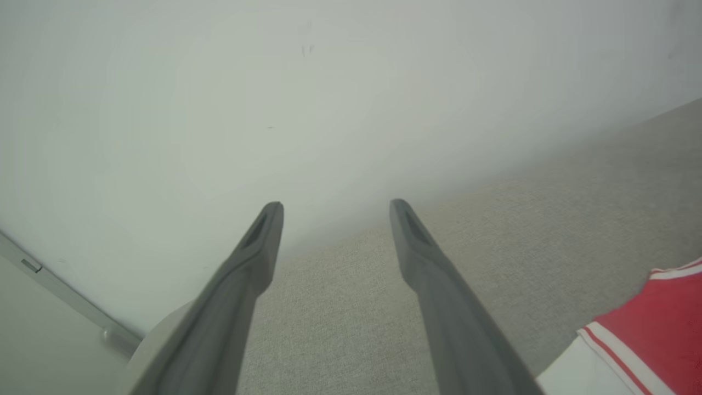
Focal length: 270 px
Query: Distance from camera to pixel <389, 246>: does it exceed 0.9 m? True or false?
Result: False
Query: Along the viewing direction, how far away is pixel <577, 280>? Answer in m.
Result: 0.24 m
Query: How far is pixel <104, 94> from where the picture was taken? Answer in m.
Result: 0.40 m
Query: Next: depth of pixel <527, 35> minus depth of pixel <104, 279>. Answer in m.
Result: -0.09 m
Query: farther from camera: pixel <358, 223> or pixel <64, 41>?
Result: Pixel <358, 223>
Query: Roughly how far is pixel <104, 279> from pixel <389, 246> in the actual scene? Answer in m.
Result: 0.62 m
